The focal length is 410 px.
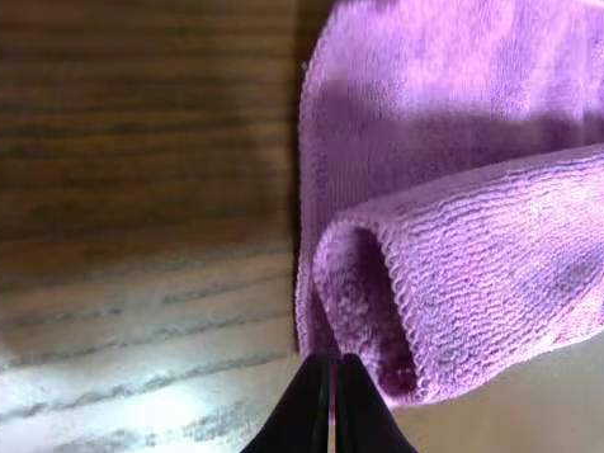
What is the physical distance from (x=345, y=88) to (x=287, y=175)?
1.22 inches

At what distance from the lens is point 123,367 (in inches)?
4.49

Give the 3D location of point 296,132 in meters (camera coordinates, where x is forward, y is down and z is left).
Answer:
(0.121, -0.027, 0.001)

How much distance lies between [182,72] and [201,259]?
0.05m

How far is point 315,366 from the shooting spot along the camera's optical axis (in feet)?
0.28

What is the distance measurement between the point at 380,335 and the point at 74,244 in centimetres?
8.2

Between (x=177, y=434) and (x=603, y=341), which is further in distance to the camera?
(x=603, y=341)

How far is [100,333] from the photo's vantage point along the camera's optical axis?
110 millimetres

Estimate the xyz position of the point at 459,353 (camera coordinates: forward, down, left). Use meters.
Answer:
(0.114, 0.036, -0.045)

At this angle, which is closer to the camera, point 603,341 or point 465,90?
point 465,90

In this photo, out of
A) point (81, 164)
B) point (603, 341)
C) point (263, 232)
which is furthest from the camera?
point (603, 341)

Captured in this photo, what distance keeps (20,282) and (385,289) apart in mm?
90

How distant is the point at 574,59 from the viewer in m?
0.16

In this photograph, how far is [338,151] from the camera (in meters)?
0.12

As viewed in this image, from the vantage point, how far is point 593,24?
15.9 centimetres

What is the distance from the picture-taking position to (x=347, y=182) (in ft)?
0.41

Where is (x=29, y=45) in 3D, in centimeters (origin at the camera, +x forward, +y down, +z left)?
(9.2, -3.9, 5.8)

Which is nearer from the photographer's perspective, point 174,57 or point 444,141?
point 174,57

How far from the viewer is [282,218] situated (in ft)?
0.41

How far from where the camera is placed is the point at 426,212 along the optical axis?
4.20 inches

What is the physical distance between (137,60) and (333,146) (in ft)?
0.18

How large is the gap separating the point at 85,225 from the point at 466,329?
105 mm

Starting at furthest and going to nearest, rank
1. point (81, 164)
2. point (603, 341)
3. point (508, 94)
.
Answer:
point (603, 341) → point (508, 94) → point (81, 164)
